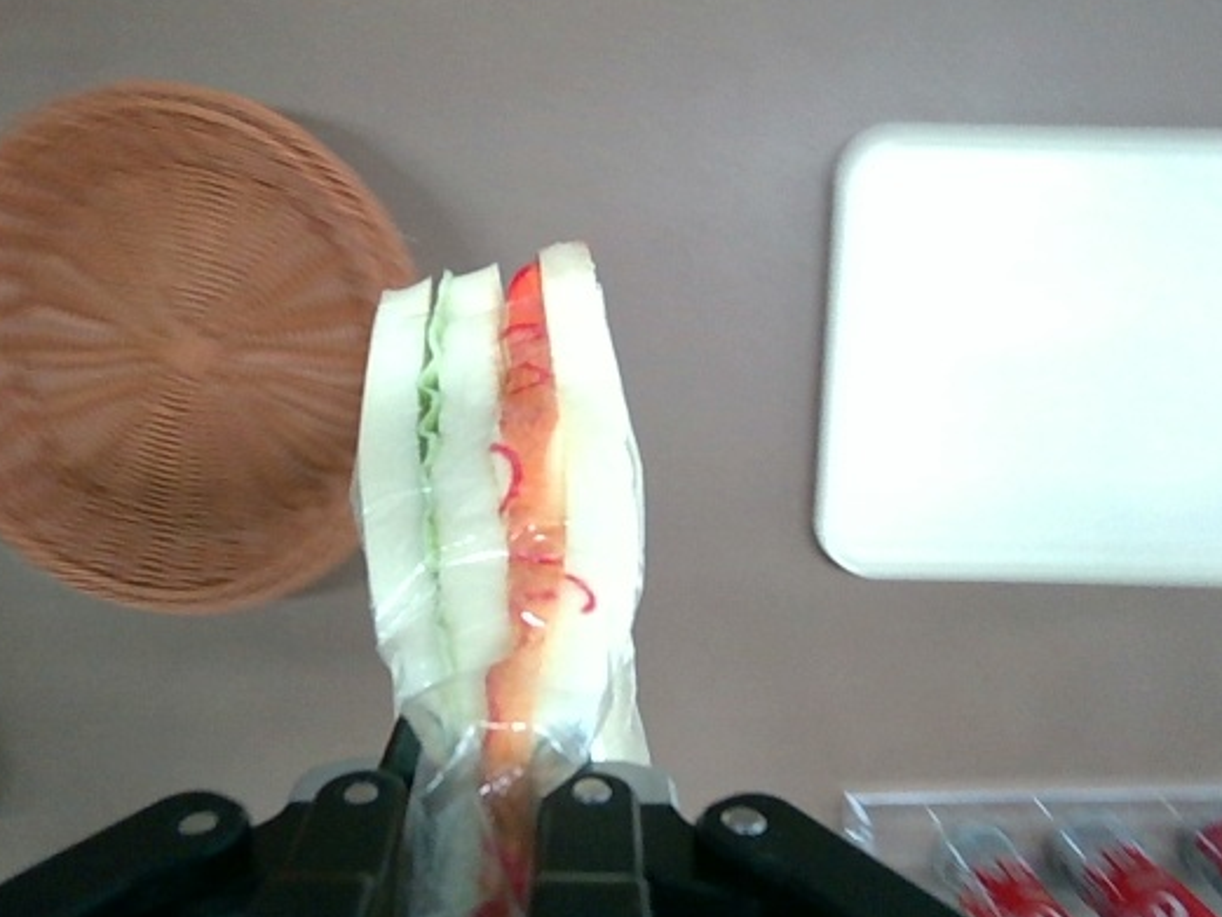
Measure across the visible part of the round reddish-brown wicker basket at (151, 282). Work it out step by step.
Physical size ≈ 28.9 cm
Edges: (96, 594), (203, 89)
Apparent size = √((203 - 96)² + (594 - 89)²) = 516 px
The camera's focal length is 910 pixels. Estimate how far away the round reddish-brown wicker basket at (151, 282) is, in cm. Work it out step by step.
Distance = focal length · physical size / apparent size = 910 · 28.9 / 516 = 51.0 cm
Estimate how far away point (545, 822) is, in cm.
11.0
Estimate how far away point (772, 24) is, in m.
0.520
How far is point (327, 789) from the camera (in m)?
0.117
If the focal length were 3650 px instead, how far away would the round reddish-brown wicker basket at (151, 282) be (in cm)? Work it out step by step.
Distance = focal length · physical size / apparent size = 3650 · 28.9 / 516 = 204.4 cm
